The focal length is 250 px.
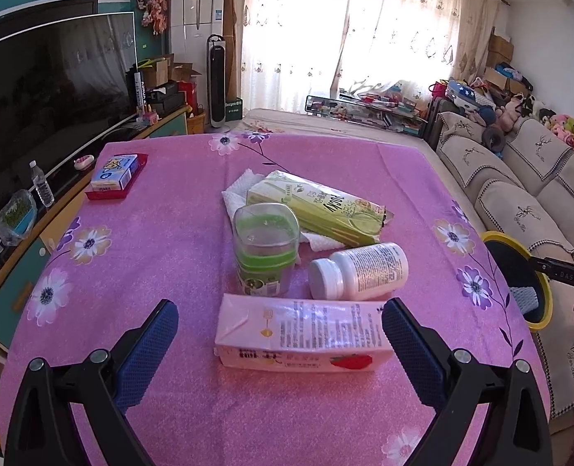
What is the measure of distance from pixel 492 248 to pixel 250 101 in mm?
2756

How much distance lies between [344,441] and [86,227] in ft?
1.177

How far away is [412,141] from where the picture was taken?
6.839 feet

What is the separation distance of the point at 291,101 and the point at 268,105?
0.263m

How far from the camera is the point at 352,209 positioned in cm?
28.5

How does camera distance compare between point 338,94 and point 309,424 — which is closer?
point 309,424

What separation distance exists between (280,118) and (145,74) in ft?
3.997

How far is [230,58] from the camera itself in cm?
207.9

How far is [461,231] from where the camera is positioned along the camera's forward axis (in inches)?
12.39

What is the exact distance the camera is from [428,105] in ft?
7.210

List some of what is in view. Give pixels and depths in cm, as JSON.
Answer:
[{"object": "pink carton", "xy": [300, 339], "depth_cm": 14.6}]

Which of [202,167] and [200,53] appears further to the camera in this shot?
[200,53]

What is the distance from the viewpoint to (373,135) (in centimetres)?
202.5

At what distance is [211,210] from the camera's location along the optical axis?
295 mm

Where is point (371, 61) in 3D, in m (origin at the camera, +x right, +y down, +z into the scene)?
(0.921, -1.816, 2.139)

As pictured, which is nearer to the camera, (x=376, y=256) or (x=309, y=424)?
(x=309, y=424)

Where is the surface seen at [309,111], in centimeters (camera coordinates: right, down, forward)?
(23.6, -120.9, 231.8)

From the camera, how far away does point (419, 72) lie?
2.065 m
